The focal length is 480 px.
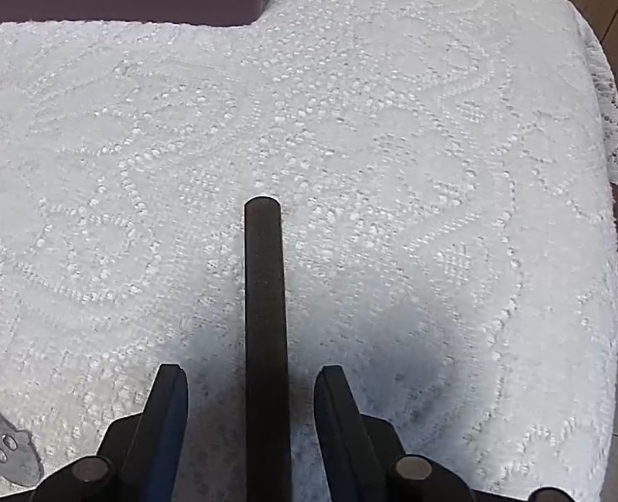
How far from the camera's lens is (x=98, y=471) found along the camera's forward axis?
0.072 metres

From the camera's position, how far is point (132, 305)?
142 millimetres

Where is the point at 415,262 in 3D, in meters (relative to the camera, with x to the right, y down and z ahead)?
(0.036, 0.004, 0.158)

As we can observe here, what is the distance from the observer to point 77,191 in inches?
6.32

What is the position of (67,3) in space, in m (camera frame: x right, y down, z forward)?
(-0.122, -0.132, 0.202)

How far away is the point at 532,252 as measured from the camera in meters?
0.164

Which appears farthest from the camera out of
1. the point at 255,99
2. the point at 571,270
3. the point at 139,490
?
the point at 255,99

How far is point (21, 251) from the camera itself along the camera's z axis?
0.147m

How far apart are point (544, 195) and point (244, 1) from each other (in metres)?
0.159

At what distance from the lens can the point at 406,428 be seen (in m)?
0.131

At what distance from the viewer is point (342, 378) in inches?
4.41

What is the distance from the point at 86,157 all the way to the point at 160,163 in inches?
1.24

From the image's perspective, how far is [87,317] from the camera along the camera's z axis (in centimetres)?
13.9

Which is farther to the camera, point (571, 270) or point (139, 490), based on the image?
point (571, 270)

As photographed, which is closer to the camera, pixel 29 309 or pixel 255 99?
pixel 29 309

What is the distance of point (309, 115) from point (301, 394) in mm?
108

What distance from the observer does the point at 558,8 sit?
25.7cm

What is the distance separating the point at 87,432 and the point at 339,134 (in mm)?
138

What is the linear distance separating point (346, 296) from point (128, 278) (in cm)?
7.0

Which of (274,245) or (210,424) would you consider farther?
(274,245)

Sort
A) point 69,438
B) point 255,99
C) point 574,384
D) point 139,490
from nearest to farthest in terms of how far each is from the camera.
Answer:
point 139,490, point 69,438, point 574,384, point 255,99

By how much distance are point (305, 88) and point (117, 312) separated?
0.389 ft

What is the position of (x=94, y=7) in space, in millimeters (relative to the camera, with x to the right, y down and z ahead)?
(-107, -128, 205)
